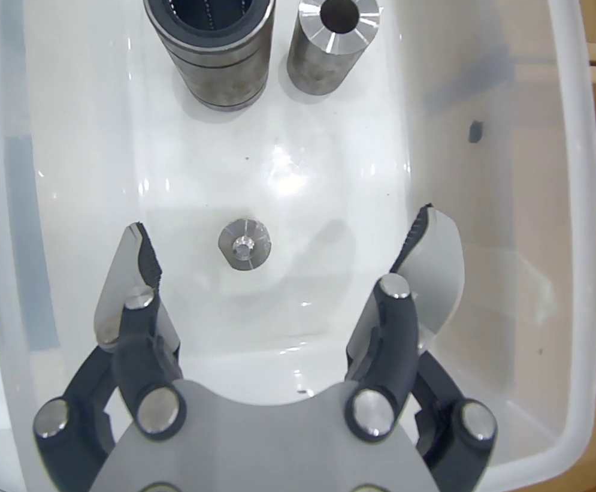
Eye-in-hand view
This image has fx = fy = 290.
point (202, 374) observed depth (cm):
19
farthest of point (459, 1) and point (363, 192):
point (363, 192)
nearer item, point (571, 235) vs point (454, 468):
point (454, 468)
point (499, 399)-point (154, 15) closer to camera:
point (154, 15)
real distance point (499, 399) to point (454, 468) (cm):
10
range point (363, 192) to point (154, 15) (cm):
14
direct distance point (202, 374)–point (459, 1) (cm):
25
